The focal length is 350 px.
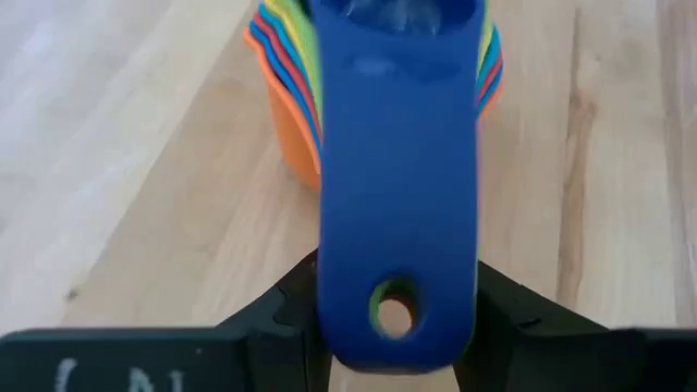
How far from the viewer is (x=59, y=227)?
0.155 m

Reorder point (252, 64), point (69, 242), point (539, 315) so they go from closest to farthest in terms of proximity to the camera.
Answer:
point (539, 315) → point (69, 242) → point (252, 64)

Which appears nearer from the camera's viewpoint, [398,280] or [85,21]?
[398,280]

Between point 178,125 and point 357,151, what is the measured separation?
0.435 feet

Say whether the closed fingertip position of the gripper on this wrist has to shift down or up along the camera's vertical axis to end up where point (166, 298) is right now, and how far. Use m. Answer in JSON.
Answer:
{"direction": "down", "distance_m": 0.021}

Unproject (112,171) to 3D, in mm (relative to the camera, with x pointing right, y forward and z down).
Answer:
(-113, 166, -13)

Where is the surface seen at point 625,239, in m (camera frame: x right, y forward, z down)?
(0.122, 0.155, 0.017)

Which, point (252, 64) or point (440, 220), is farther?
point (252, 64)

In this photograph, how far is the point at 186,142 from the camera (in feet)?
0.569

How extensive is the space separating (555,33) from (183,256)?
23.4cm

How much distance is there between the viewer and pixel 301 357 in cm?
6.0

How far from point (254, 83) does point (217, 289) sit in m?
0.108

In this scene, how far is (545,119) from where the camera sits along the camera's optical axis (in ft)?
0.592

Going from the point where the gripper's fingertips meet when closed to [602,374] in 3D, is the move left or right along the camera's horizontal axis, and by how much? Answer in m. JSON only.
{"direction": "right", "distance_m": 0.019}

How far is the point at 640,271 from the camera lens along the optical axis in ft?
0.488

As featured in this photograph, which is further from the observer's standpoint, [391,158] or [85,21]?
[85,21]

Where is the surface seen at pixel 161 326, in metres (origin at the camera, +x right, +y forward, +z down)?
(-0.077, 0.143, 0.051)

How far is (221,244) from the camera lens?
153 mm

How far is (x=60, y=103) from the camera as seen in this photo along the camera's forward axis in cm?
18.2

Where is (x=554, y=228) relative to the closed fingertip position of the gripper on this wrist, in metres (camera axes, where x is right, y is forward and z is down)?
(0.081, 0.047, -0.006)

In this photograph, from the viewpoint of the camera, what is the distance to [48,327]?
0.138 meters

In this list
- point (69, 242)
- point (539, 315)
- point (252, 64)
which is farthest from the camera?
point (252, 64)

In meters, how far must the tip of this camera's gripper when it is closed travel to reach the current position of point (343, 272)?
0.036

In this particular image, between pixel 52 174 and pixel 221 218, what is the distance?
0.086 m

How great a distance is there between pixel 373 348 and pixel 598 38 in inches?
8.97

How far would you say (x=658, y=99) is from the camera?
0.186 meters

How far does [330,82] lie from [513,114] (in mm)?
130
